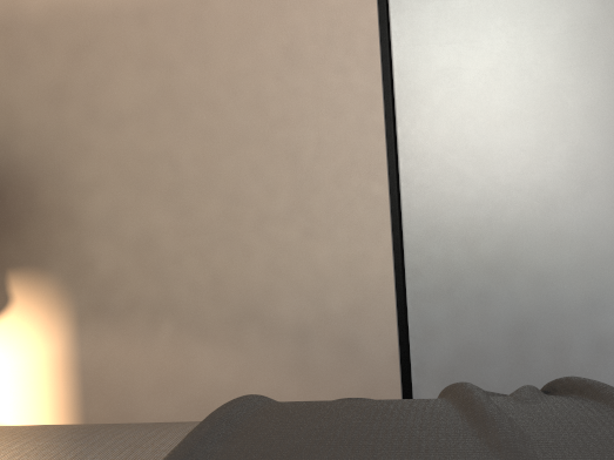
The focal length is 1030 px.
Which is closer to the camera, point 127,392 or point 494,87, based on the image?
point 494,87

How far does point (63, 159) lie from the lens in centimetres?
312

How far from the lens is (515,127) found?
2.94 metres

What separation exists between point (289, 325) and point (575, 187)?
3.02 feet

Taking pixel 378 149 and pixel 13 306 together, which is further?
pixel 13 306

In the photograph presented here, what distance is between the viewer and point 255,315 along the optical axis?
3056 millimetres

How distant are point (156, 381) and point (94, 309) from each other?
29 cm

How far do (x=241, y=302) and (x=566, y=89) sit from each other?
1128 millimetres

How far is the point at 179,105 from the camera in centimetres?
305

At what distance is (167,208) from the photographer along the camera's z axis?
3.08m

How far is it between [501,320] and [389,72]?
793 mm

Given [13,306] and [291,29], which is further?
[13,306]

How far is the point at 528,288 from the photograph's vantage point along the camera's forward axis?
2972 millimetres

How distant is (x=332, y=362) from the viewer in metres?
3.03

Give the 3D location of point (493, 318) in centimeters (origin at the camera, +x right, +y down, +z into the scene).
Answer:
(54, 26, 300)

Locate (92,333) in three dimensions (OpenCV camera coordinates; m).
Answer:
(-0.64, 0.31, 3.14)

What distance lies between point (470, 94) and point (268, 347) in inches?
37.3

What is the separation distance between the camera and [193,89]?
3.04 metres

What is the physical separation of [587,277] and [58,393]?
1.61m

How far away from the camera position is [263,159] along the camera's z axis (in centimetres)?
302

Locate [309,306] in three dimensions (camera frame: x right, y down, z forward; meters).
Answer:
(0.01, 0.22, 3.03)
